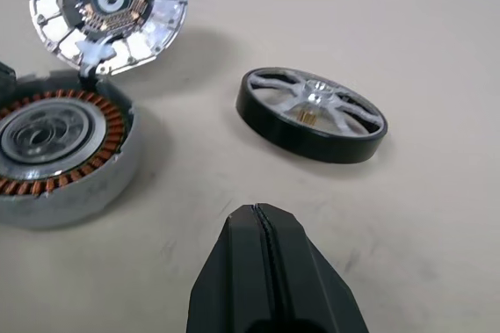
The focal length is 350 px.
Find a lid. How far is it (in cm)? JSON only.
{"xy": [106, 18], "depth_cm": 19.9}
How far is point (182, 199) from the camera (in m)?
0.18
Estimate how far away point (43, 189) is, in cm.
15.6
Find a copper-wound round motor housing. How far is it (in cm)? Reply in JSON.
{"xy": [24, 185], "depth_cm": 15.5}
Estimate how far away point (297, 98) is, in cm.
18.3
